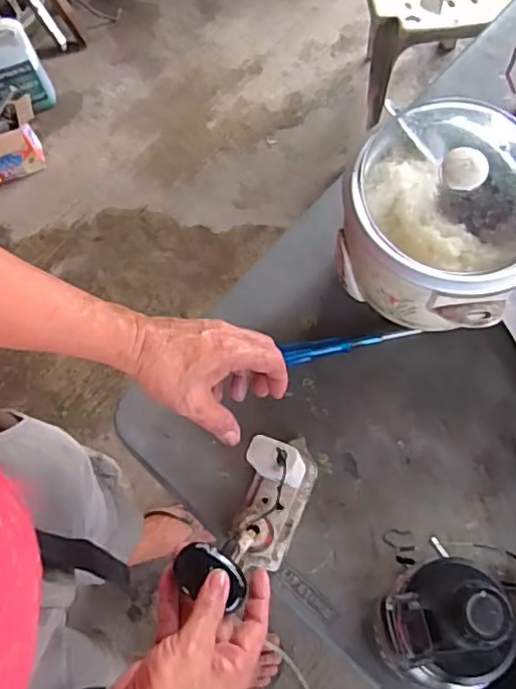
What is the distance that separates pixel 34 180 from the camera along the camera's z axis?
185.1 cm

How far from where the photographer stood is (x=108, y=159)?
188.2 cm

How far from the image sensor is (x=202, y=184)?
180.4 cm

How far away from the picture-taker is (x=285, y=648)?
1.26 m

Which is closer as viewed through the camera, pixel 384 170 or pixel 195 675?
pixel 195 675

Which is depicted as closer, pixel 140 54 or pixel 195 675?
pixel 195 675

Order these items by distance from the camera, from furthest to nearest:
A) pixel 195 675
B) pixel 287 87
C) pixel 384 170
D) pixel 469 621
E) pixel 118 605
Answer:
pixel 287 87 > pixel 118 605 > pixel 384 170 > pixel 195 675 > pixel 469 621

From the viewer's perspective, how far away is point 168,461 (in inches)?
27.55

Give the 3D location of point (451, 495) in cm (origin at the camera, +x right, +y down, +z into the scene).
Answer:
(20.9, 16.1, 66.1)

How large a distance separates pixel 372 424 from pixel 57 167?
1523mm

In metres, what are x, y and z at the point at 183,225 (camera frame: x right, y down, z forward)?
(-0.219, -0.354, 1.758)

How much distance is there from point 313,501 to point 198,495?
0.415 feet

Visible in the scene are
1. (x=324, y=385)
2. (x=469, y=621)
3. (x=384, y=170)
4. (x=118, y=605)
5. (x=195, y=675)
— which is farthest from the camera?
(x=118, y=605)

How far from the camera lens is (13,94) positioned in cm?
184.4

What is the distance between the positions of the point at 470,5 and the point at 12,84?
1365mm

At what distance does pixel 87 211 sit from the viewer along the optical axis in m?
1.80

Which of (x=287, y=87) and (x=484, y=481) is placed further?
(x=287, y=87)

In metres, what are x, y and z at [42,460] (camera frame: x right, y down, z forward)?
(-0.209, 0.111, 0.597)

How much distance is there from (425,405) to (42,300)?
455 millimetres

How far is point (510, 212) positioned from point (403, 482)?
0.31m

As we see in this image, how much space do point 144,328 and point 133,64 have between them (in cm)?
182.7

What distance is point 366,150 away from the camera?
2.031 feet

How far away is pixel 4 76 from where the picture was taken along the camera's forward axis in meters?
1.87
